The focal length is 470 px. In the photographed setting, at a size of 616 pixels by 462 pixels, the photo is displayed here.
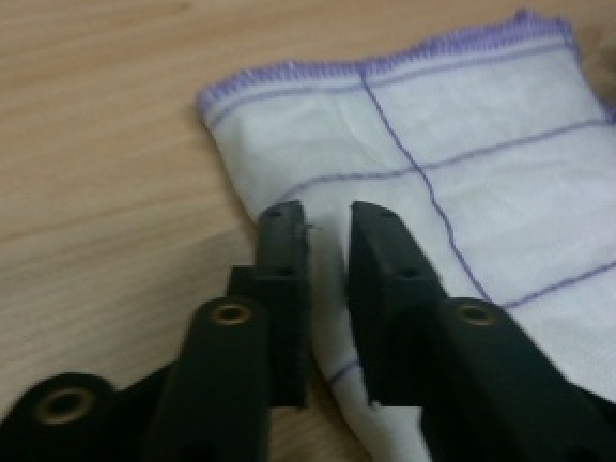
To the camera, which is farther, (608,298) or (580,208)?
(580,208)

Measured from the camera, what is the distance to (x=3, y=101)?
0.125 meters

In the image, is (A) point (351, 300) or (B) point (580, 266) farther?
(B) point (580, 266)

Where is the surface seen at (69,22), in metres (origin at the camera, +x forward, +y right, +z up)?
(0.144, -0.077, 0.067)

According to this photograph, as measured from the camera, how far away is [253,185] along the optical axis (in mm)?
117

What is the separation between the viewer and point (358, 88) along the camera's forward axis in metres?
0.147

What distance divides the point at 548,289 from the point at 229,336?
0.292 feet

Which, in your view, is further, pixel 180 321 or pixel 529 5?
pixel 529 5

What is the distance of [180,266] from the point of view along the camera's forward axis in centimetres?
11.4

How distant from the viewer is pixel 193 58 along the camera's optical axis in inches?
5.83

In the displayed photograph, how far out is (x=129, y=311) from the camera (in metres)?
0.106

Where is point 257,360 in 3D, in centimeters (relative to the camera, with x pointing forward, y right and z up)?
(6.0, -0.7, -1.7)

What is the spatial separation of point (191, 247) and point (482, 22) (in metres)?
0.155

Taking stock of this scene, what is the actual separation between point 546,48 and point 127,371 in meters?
0.180

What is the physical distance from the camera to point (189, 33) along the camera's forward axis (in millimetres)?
153

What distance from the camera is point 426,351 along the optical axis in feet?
0.226

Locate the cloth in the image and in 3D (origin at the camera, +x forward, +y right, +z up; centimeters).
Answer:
(495,174), at (14.3, 5.6, 1.7)

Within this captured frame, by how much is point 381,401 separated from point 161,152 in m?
0.089
